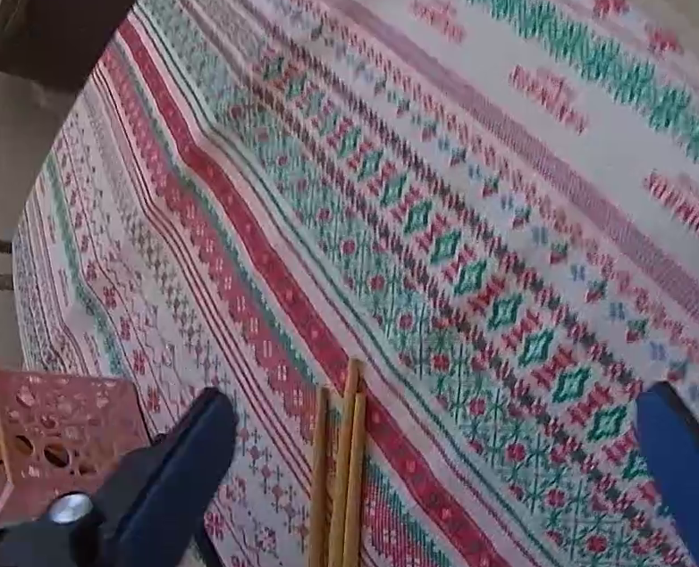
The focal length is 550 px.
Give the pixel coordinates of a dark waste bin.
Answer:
(41,23)

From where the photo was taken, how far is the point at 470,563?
18.3 centimetres

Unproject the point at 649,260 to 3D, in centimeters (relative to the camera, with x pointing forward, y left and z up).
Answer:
(15.5, -9.4, 0.6)

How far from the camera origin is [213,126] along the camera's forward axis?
0.952ft

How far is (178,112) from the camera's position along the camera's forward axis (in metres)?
0.324

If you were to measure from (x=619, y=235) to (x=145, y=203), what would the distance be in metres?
0.276

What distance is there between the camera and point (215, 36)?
0.314m

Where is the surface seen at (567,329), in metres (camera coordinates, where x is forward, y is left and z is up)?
(0.172, -0.071, -0.016)

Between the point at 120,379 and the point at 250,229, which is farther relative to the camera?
the point at 120,379

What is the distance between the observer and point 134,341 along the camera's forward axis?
33.7cm

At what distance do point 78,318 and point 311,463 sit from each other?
0.248m

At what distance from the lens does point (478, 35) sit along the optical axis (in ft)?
0.682

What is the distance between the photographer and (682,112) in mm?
152

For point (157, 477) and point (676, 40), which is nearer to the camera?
point (157, 477)

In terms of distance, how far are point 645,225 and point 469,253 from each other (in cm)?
6.5

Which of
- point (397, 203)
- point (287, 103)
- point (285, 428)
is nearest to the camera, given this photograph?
point (397, 203)

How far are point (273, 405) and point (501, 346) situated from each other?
4.48 inches

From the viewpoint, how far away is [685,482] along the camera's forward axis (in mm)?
84
